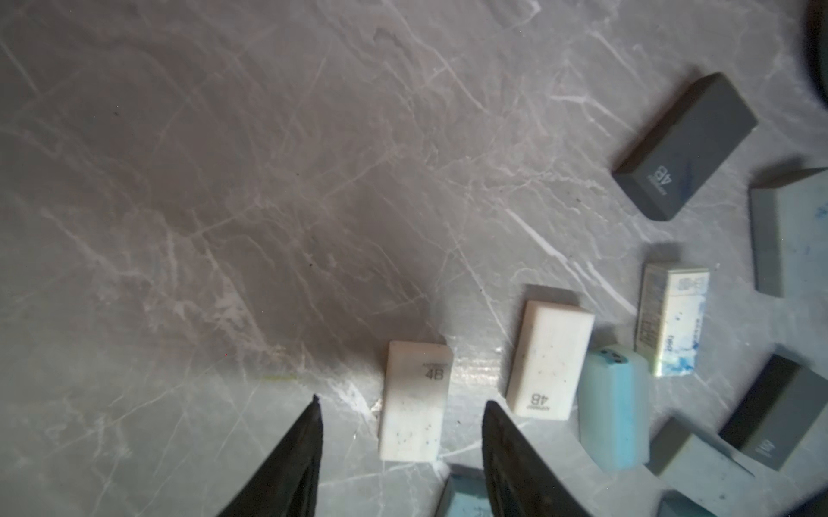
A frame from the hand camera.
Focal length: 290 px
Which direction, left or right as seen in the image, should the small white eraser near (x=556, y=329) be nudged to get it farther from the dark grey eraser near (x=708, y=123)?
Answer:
Left.
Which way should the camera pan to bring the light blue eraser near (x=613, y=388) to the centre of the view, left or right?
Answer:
Right.
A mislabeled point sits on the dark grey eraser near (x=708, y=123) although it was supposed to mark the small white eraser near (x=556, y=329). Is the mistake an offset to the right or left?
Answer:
Right.
